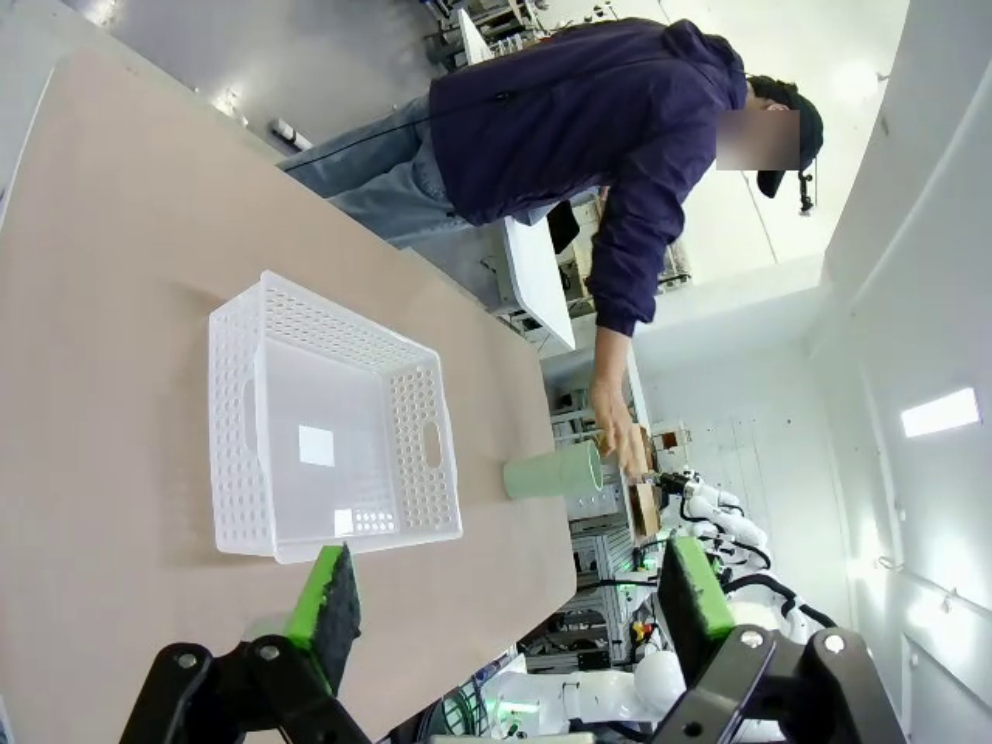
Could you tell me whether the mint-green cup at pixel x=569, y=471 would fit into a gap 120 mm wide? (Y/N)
Y
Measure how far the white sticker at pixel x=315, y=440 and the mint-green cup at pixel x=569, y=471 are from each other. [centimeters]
roughly 48.4 cm
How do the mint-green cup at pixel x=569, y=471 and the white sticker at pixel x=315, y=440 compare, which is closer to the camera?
the white sticker
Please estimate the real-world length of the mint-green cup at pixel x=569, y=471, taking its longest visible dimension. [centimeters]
roughly 17.0 cm
